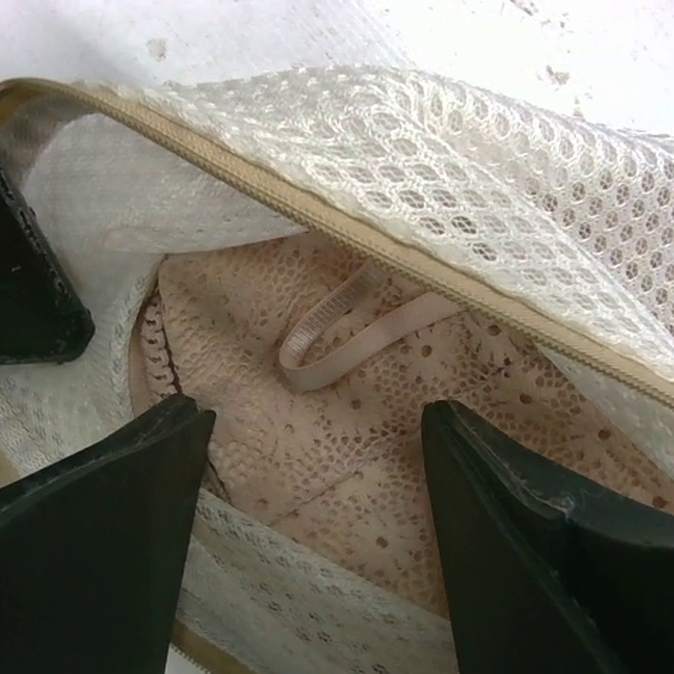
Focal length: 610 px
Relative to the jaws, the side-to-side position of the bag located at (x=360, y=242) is 0.3 inches to the right.
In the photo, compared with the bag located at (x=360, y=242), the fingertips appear lower.
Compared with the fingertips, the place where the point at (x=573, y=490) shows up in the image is lower.
